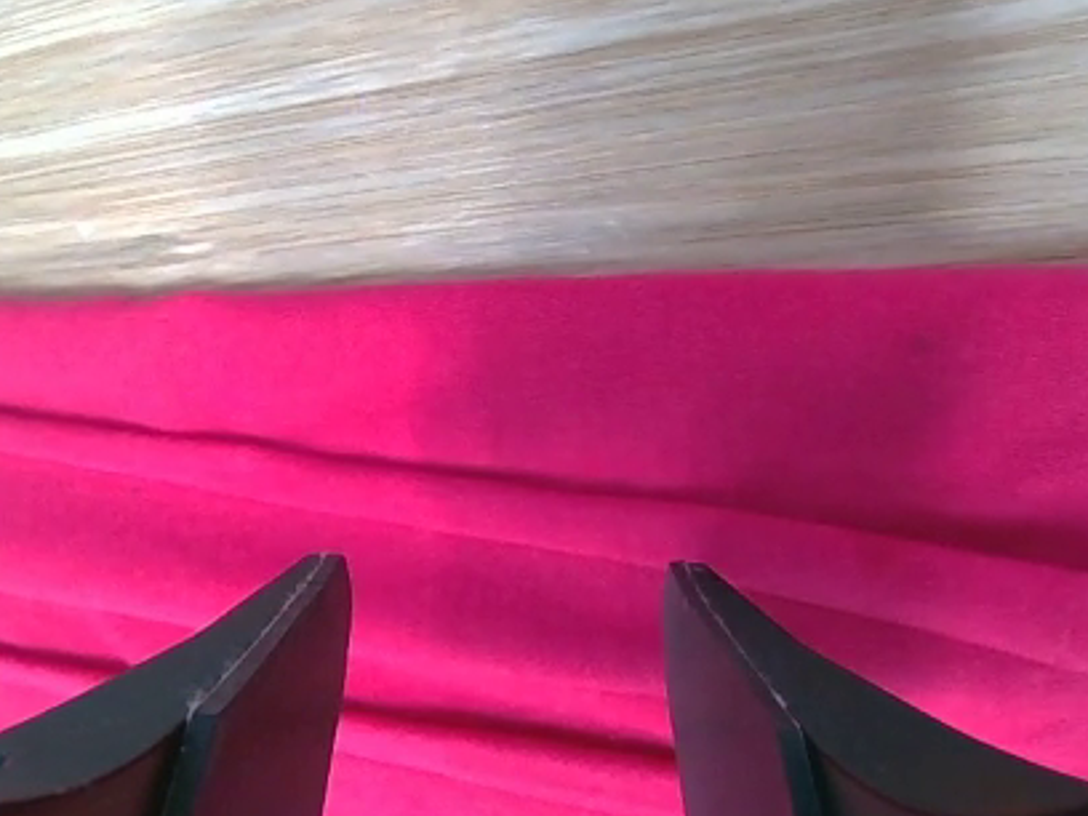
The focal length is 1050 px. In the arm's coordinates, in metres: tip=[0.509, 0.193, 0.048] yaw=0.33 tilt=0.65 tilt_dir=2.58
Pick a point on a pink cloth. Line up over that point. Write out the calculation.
Pink cloth: at (1052, 497)
Where the gripper would land: (566, 516)
Error right in the image ~ 0.068 m
Error up in the image ~ 0.017 m
Image right, in the arm's axes = (cos(yaw), sin(yaw)) = (cos(0.33), sin(0.33)) = (0.946, 0.324)
Image up, in the arm's axes = (-sin(yaw), cos(yaw)) = (-0.324, 0.946)
Move = error right * image right + error up * image up = 0.068 * (0.946, 0.324) + 0.017 * (-0.324, 0.946) = (0.059, 0.038) m
Goal = tip + move = (0.509, 0.193) + (0.059, 0.038) = (0.568, 0.231) m
Length of the move = sqrt(0.059**2 + 0.038**2) = 0.070 m
Already lined up (within 0.02 m)? 0.070 >= 0.02, so no
